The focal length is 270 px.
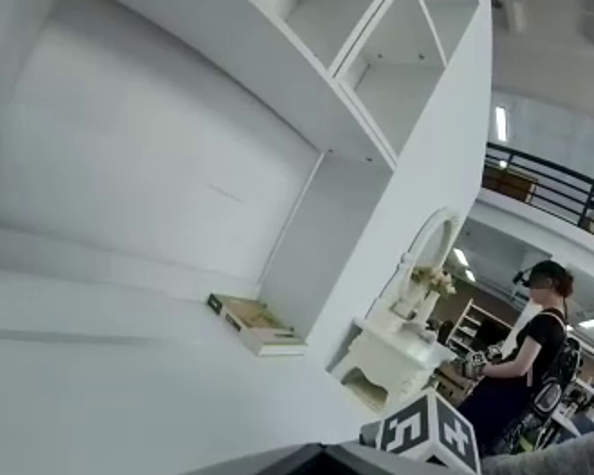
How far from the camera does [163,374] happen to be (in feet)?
1.142

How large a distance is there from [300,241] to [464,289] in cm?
568.6

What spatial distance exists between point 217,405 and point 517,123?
5.513 meters

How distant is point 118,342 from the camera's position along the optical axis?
14.32 inches

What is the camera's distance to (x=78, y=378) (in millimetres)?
262

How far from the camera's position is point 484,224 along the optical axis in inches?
136.25

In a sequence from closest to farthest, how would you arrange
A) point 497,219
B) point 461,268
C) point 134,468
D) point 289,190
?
point 134,468
point 289,190
point 497,219
point 461,268

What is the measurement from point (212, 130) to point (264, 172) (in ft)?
0.565

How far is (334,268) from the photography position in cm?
66.6

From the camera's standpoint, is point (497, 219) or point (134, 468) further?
point (497, 219)

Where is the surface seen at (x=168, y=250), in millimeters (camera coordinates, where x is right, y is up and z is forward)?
(-295, -20, 609)

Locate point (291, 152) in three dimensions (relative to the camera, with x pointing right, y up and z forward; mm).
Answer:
(-16, 230, 752)

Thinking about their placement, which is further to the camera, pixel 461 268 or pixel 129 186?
pixel 461 268

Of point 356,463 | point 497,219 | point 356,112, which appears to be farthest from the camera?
point 497,219

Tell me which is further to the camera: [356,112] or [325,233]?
[325,233]

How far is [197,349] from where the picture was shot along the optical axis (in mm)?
457

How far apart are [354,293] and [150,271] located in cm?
92.3

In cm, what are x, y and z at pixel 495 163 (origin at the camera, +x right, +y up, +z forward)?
(307.3, 133.7, 379.0)

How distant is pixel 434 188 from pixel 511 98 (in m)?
4.247

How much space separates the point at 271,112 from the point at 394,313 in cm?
122.6

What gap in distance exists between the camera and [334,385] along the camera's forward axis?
1.787 ft

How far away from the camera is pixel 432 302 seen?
5.697ft

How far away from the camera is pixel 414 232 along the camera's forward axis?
56.68 inches
